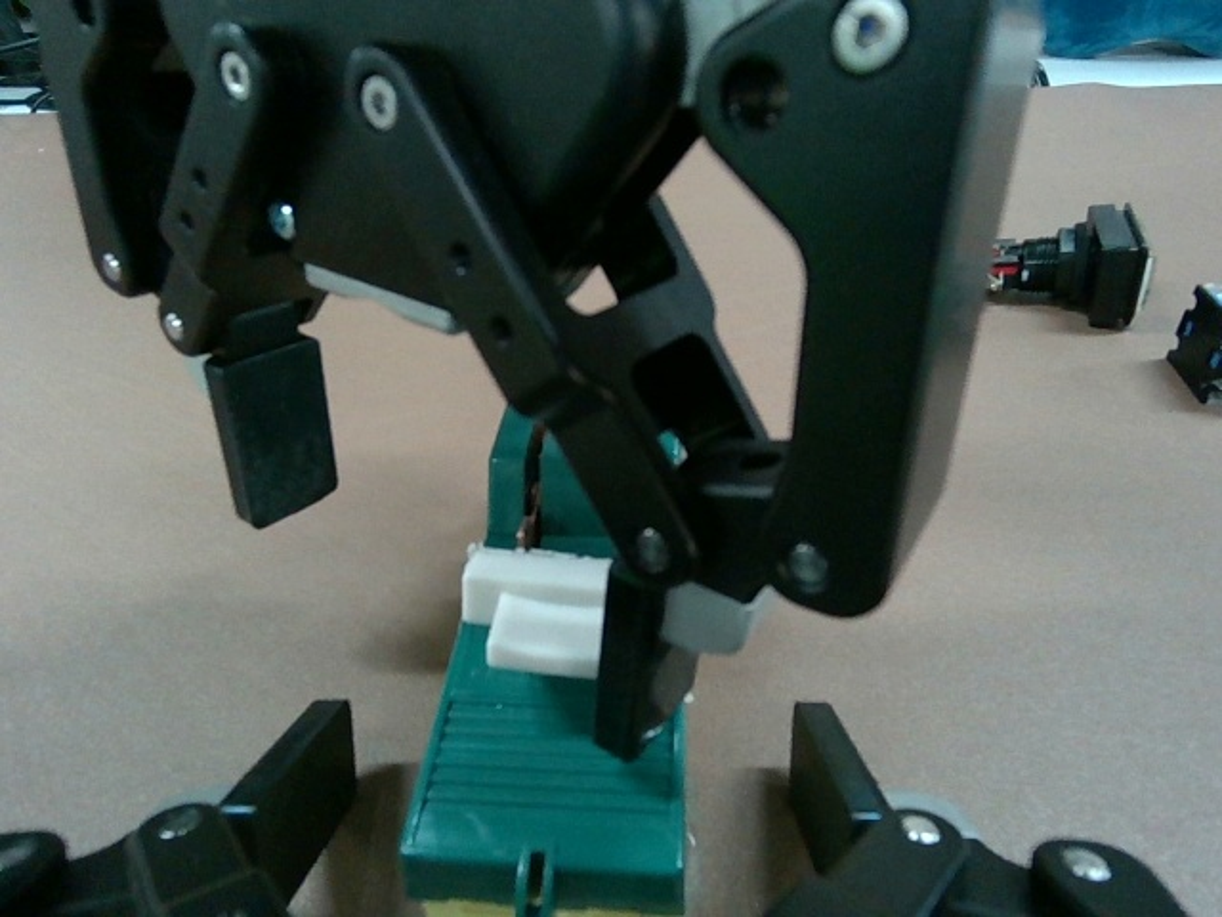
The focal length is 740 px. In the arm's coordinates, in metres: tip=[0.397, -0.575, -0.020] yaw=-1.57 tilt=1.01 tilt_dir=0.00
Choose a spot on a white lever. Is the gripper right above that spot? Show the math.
White lever: at (545, 612)
Spot straight below the gripper: (570, 746)
Gap right in the picture ≈ -0.001 m
Gap up in the picture ≈ -0.010 m (measured in the arm's xy plane; from this camera angle, the point appears above the landing spot)
Picture right, in the arm's axes = (cos(yaw), sin(yaw)) = (cos(-1.57), sin(-1.57)) = (0.001, -1.000)
Picture up, in the arm's axes = (-sin(yaw), cos(yaw)) = (1.000, 0.001)
Move = gap right × picture right + gap up × picture up = -0.001 × (0.001, -1.000) + (-0.010) × (1.000, 0.001) = (-0.010, 0.001) m
New position = tip + move = (0.397, -0.575) + (-0.010, 0.001) = (0.387, -0.574) m
Length of the move = √((-0.010)² + 0.001²) = 0.010 m
Lined up (within 0.02 m)? 0.010 < 0.02, so yes
